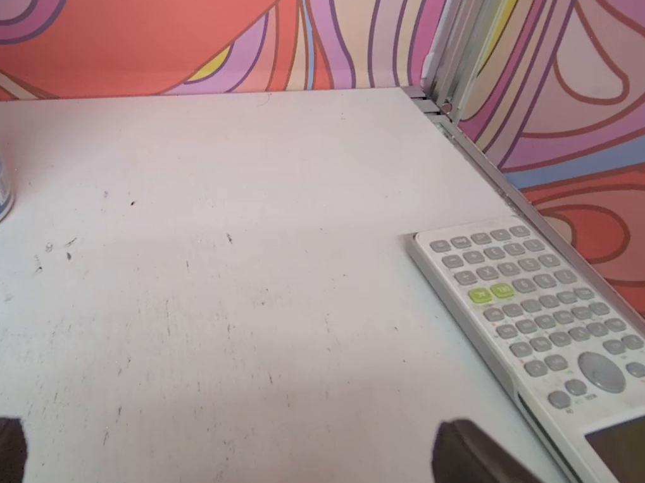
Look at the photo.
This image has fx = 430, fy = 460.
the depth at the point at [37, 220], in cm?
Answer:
Around 24.0 centimetres
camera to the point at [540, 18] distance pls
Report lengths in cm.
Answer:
Around 39.4 centimetres
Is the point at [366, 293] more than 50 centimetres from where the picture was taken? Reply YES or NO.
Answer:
NO
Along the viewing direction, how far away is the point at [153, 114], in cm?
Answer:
Around 34.3 centimetres
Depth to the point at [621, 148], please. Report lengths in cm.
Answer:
Around 35.4 centimetres
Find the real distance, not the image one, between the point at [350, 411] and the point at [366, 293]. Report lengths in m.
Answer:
Around 0.068 metres
